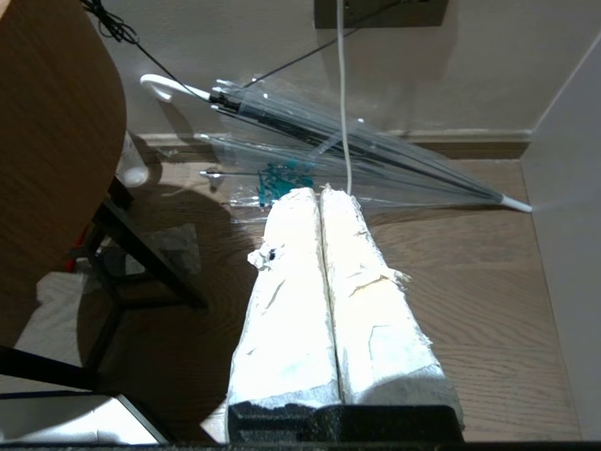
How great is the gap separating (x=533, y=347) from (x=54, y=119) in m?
0.714

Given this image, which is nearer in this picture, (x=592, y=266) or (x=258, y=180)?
(x=592, y=266)

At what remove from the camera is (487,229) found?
0.762m

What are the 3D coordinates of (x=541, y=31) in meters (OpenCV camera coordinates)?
(0.324, -0.261, 0.587)

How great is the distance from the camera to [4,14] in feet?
0.750

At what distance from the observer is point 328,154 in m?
0.722

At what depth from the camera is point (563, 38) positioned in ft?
1.949

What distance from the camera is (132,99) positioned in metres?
0.722

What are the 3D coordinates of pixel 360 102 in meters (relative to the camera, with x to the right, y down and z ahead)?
(0.099, -0.208, 0.730)

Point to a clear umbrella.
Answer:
(331, 148)

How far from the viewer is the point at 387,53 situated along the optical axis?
0.631 metres

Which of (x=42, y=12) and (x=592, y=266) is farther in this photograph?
(x=592, y=266)

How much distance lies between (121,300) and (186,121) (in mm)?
341

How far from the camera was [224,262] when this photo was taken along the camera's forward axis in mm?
765

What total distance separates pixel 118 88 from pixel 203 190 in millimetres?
456

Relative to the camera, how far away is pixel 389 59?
0.641m

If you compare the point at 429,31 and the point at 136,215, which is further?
the point at 136,215

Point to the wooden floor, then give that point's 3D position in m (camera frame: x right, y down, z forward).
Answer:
[483, 306], at (0.298, 0.133, 0.708)

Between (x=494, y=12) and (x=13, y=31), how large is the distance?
21.81 inches
